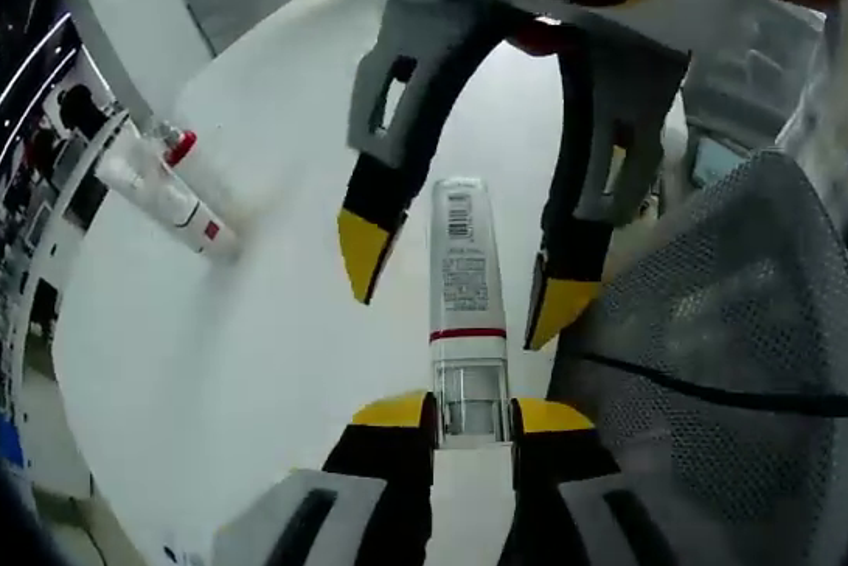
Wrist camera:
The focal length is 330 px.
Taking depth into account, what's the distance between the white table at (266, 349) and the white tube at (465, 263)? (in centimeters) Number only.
22.5
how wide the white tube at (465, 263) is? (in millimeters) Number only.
26
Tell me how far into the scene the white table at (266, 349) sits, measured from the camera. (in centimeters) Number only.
23.7
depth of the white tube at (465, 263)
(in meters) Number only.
0.123
